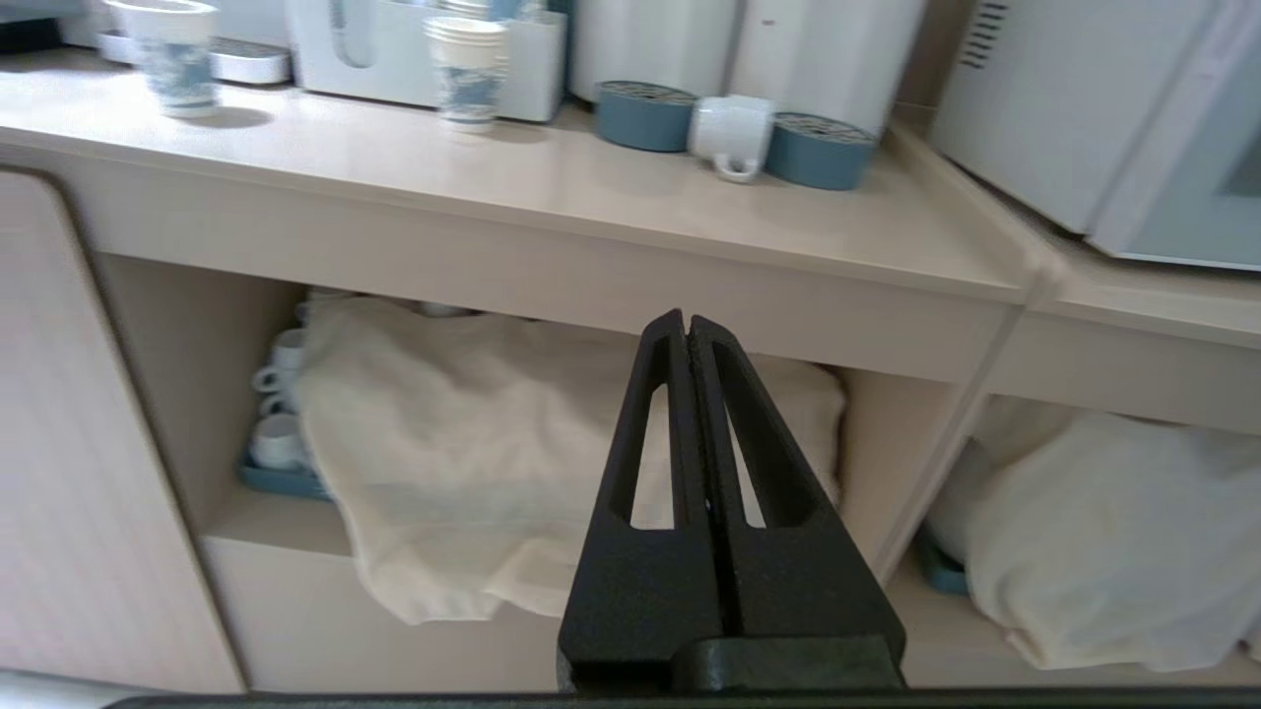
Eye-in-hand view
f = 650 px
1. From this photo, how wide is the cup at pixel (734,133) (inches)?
3.2in.
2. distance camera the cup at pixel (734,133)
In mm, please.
645mm.
